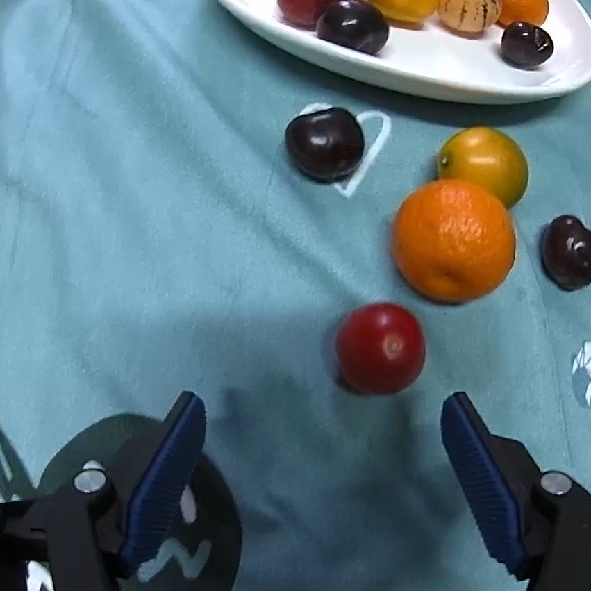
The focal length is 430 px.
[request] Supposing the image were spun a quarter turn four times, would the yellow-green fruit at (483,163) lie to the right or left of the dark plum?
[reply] Right.
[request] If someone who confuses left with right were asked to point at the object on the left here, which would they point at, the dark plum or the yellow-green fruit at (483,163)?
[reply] The yellow-green fruit.
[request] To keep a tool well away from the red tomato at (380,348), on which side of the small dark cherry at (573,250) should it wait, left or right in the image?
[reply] Right.
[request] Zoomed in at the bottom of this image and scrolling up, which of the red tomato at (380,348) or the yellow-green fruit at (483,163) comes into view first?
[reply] The red tomato.
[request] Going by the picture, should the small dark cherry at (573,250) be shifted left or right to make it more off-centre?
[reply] Right.
